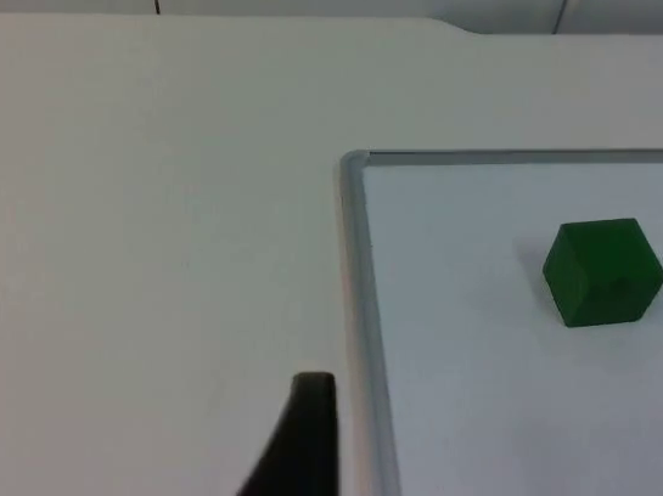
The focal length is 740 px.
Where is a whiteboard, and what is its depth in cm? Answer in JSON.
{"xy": [512, 404], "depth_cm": 45.1}
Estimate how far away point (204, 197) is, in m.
0.555
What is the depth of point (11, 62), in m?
0.653
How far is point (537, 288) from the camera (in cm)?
51.0
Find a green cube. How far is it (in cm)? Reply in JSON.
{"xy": [605, 274], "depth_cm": 44.7}
